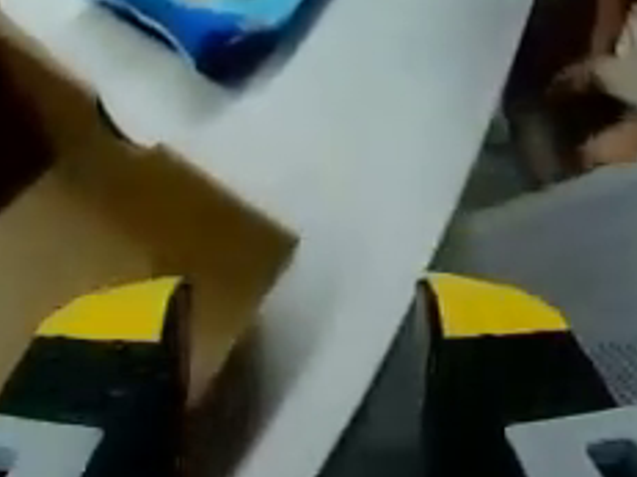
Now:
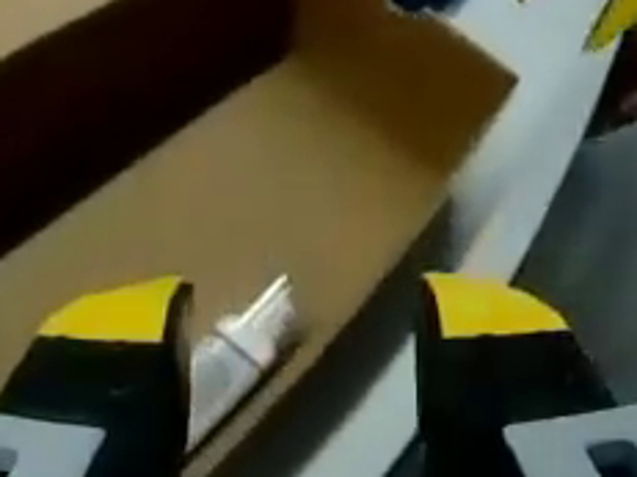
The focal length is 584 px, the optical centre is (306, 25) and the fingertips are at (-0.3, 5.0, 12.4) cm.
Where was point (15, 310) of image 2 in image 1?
out of view
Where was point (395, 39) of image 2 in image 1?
[128, 173]
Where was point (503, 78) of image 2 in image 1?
[270, 231]
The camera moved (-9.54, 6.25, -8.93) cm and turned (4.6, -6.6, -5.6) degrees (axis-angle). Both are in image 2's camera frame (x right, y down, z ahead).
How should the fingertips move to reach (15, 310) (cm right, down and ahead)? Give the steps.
In image 1: out of view, so can't triangulate
Depth ≈ 20.9 cm
Right of the camera ≈ -12.7 cm
Down from the camera ≈ 12.4 cm
Offset = (right, down, depth) - fingertips = (-12.7, 12.4, 20.9) - (-0.3, 5.0, 12.4) = (-12.4, 7.4, 8.5) cm
If I closed now, would that point be between the fingertips? no
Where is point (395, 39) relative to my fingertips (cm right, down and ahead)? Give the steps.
In image 1: (128, 173)
Lens distortion: noticeable, but triangulation still works here
Without the rotation = (128, 173) rotated by (-4.6, 6.6, 5.6) degrees = (181, 204)
Shift in x = 181 - 395 = -214 px
Pixels from centre = 181 - 306 = -125 px
Depth = (focal length · move right - pixels from centre · move ahead) / shift = (584 · (-9.54) - (-125) · (-8.93)) / (-214) = (-5571.36 - 1116.25) / (-214) = -6687.61 / (-214) = 31.3 cm
Right of the camera = (x - centre x) · depth / focal length = (395 - 306) · 31.3 / 584 = 4.8 cm
Down from the camera = (y - centre y) · depth / focal length = (39 - 25) · 31.3 / 584 = 0.8 cm
Offset = (right, down, depth) - fingertips = (4.8, 0.8, 31.3) - (-0.3, 5.0, 12.4) = (5.1, -4.2, 18.9) cm
If I closed now, would that point be between the fingertips? no
